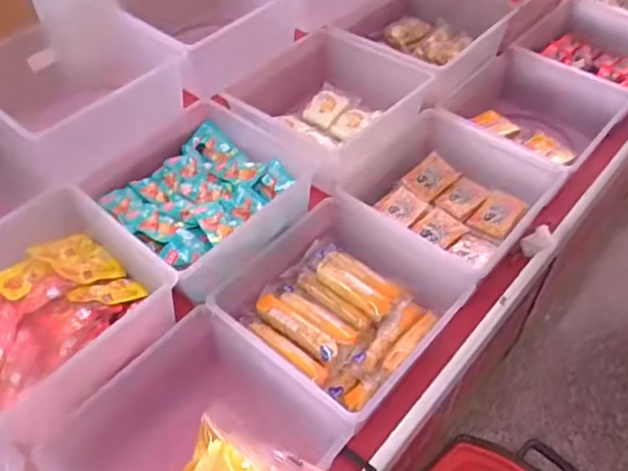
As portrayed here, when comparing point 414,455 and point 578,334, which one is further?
point 578,334

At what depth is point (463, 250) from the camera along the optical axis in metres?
0.969

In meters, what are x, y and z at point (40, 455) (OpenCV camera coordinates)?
(-0.346, 0.279, 0.710)

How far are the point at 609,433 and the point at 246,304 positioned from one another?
1197 millimetres

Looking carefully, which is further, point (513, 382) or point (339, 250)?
point (513, 382)

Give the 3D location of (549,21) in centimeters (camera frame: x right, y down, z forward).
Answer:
(56.3, -51.2, 134.0)

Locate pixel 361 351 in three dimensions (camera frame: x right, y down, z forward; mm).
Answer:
(73, 178, 857)

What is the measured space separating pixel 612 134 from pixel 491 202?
1.305 ft

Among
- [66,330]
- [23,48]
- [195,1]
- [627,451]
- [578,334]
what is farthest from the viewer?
[578,334]

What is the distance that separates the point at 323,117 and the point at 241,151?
0.732 ft

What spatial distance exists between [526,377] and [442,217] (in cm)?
81.4

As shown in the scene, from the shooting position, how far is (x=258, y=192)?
92.9 cm

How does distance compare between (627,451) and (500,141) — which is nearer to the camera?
(500,141)

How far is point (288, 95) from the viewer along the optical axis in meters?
1.191

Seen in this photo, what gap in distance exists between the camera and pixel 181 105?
100.8 cm

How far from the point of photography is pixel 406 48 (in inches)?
48.40

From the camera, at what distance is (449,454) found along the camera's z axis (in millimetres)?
1226

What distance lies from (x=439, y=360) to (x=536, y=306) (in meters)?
0.831

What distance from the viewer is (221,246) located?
84.1cm

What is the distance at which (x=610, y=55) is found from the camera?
1.290m

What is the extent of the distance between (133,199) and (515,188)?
2.243ft

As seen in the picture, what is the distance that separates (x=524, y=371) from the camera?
1.587 meters

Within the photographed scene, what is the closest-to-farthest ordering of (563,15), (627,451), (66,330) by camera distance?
(66,330) → (563,15) → (627,451)
